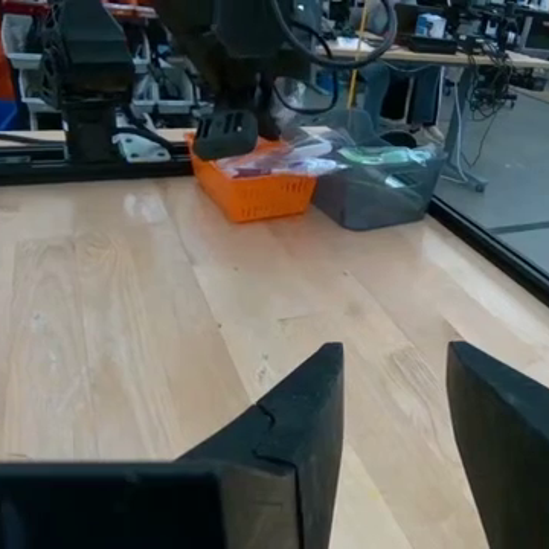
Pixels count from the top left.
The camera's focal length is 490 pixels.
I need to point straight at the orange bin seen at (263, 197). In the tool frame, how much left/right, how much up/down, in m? left: 0.098 / down: 0.049
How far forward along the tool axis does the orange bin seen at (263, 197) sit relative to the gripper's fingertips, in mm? 420
